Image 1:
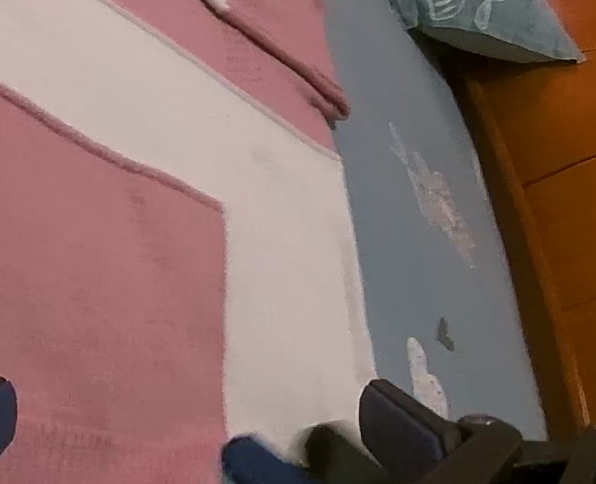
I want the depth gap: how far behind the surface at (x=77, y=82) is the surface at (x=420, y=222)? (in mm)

391 mm.

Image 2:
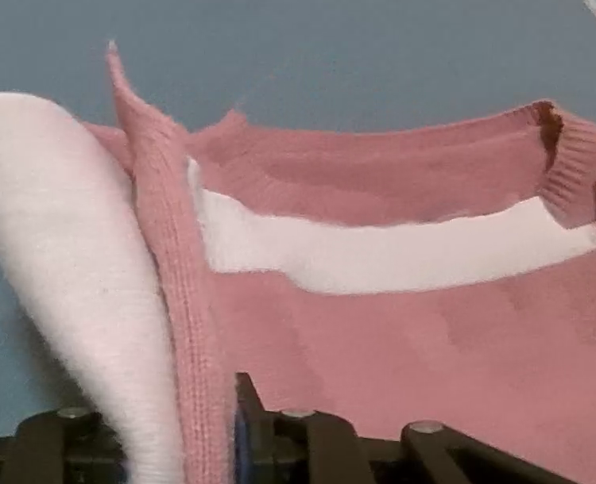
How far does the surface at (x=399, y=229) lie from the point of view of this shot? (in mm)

280 mm.

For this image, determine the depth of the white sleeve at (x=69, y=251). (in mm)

113 mm.

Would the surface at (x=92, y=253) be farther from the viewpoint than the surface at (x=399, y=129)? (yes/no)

No.

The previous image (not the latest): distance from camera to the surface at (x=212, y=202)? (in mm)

293 mm.

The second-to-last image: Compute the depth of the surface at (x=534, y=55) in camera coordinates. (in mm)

1117 mm.

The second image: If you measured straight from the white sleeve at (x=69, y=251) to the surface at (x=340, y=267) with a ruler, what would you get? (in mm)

157 mm.

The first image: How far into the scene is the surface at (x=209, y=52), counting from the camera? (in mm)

361 mm.

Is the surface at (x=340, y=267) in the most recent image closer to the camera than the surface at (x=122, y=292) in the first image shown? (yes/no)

No.

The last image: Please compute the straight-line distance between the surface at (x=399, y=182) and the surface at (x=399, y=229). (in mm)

29 mm.

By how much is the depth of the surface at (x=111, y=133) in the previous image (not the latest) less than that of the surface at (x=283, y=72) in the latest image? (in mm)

86 mm.

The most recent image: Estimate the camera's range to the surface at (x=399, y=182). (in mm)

295 mm.

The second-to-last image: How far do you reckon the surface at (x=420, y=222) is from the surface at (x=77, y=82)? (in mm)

455 mm.

